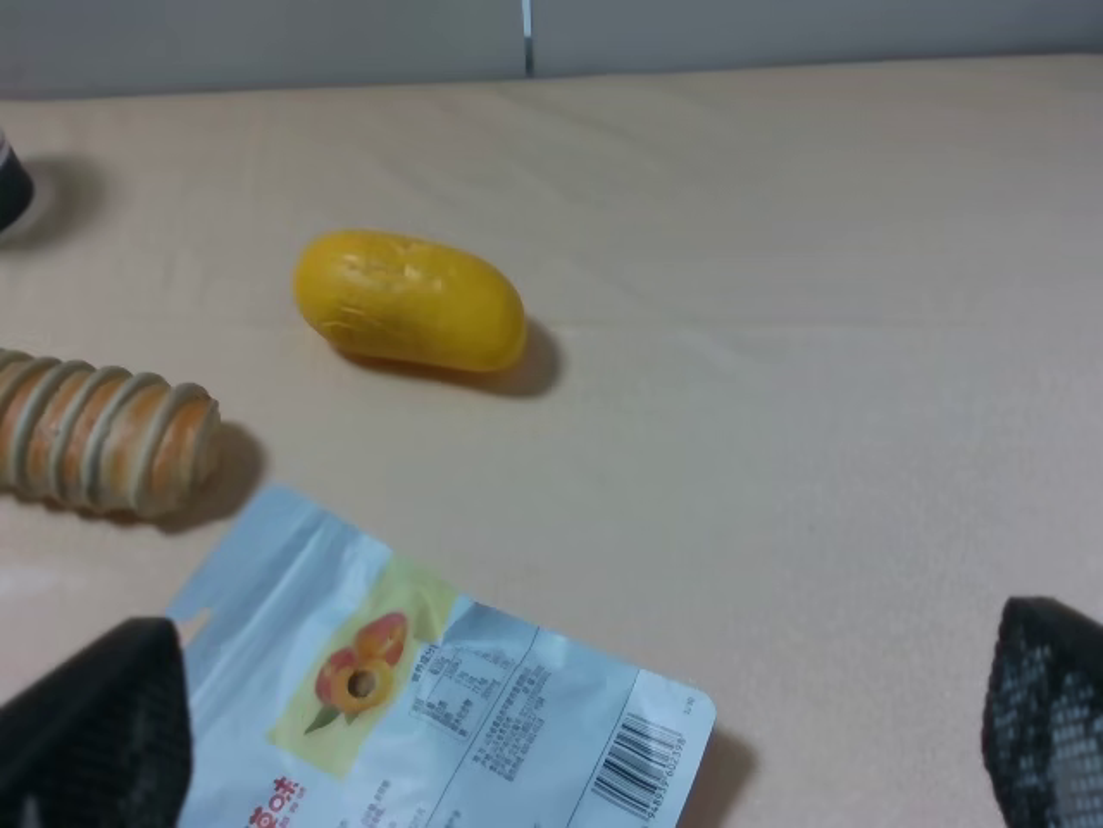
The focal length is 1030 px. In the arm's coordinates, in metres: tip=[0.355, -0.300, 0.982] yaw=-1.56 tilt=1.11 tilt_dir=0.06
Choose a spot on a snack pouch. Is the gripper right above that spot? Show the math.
Snack pouch: at (433, 692)
Going straight down, the gripper lands: below the picture
Offset right in the picture: about -0.068 m
Offset up in the picture: about 0.111 m
Picture right, in the arm's axes = (cos(yaw), sin(yaw)) = (cos(-1.56), sin(-1.56)) = (0.011, -1.000)
Picture up, in the arm's axes = (-sin(yaw), cos(yaw)) = (1.000, 0.011)
Move = offset right * picture right + offset up * picture up = -0.068 * (0.011, -1.000) + 0.111 * (1.000, 0.011) = (0.110, 0.069) m
New position = tip + move = (0.355, -0.300) + (0.110, 0.069) = (0.465, -0.231) m
Distance to move = sqrt(0.110^2 + 0.069^2) = 0.130 m
Lined up (within 0.02 m)? 0.130 >= 0.02, so no
